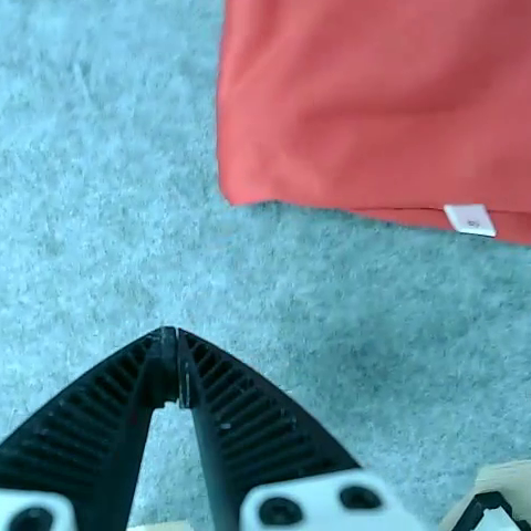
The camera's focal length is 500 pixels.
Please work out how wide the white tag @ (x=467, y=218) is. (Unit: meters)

0.017 m

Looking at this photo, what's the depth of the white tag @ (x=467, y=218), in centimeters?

21.9 cm

